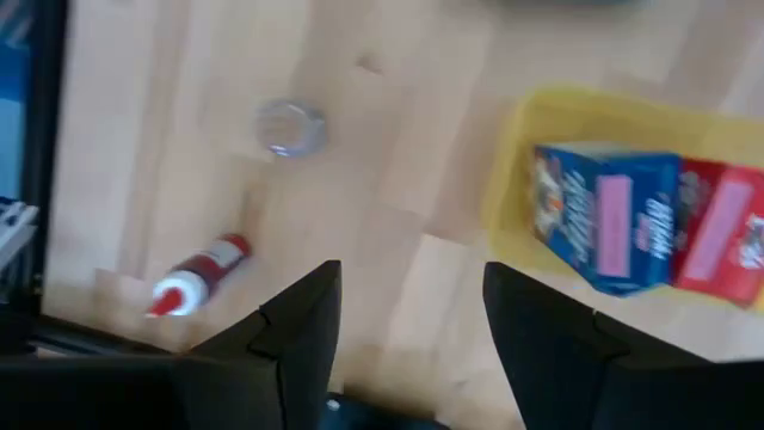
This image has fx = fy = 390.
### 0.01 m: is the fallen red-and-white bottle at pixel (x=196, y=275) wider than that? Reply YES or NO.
YES

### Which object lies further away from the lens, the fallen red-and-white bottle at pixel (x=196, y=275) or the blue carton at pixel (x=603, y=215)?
I think the fallen red-and-white bottle.

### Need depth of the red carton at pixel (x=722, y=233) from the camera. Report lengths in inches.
7.9 in or so.

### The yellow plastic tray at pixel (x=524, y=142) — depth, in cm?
Close to 31.7 cm.

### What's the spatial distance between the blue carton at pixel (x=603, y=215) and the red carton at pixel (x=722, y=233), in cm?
They're about 6.4 cm apart.

